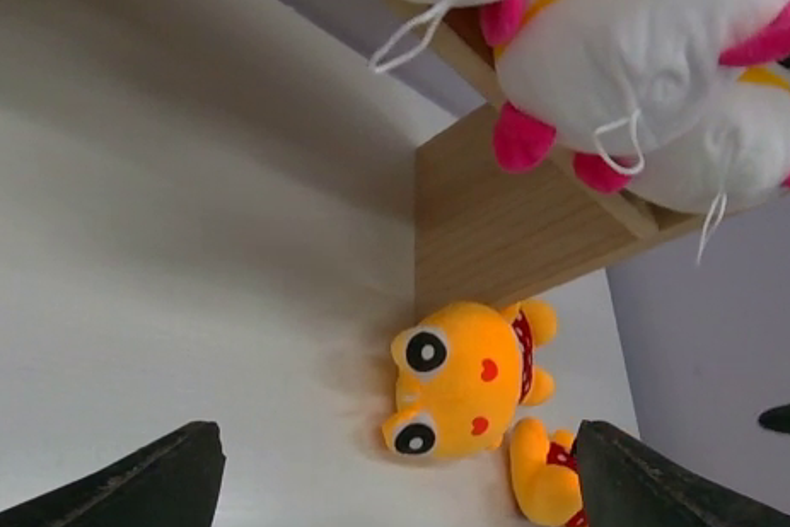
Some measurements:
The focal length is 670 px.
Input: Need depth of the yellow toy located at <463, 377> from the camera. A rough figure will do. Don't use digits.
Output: Forty-six centimetres
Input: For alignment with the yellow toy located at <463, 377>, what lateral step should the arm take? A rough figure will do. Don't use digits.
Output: Right three centimetres
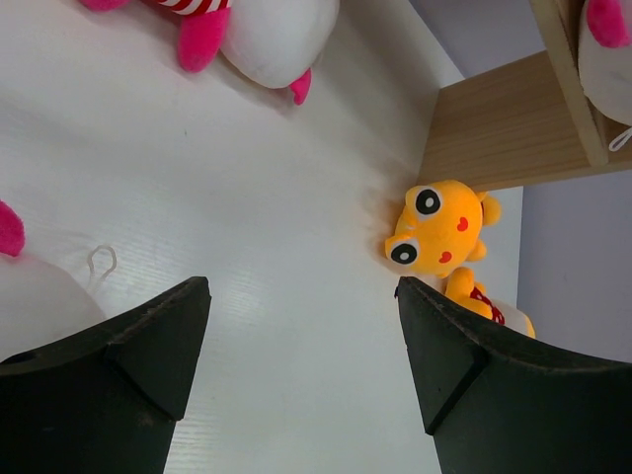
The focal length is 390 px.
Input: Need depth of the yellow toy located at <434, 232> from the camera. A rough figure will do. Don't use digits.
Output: Forty-two centimetres
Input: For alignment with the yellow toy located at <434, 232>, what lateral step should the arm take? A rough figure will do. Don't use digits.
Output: Right thirteen centimetres
